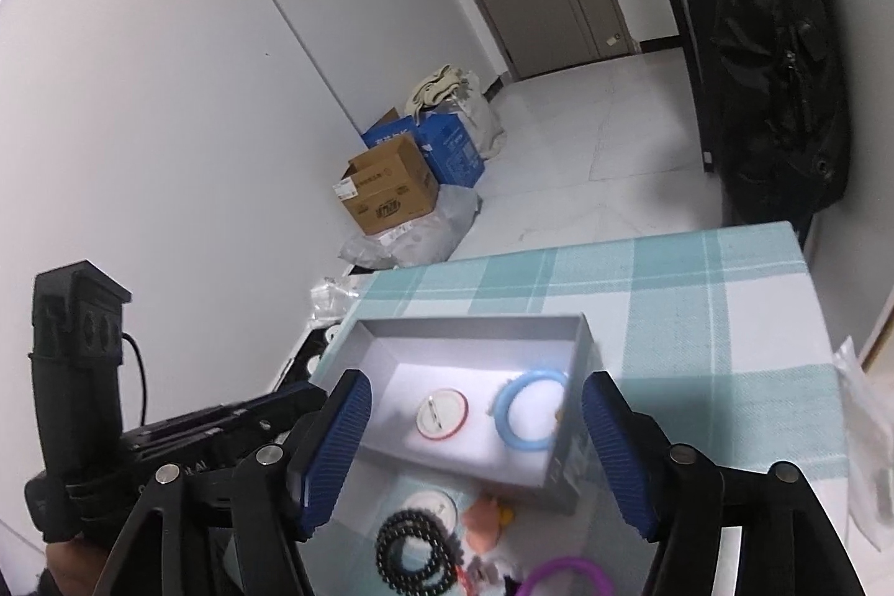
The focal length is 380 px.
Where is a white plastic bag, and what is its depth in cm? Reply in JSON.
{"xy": [428, 239], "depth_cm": 112.3}
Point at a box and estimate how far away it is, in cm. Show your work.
Position in the image: (387, 186)
Edges: (346, 208), (427, 166)
Size in pixels = √((427 - 346)² + (208 - 166)²) = 91 px
True size ≈ 29.4 cm
Depth = focal length × true size / size in pixels = 380 × 29.4 / 91 = 122.8 cm
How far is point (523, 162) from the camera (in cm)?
144.4
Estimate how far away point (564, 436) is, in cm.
16.5
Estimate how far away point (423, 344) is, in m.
0.286
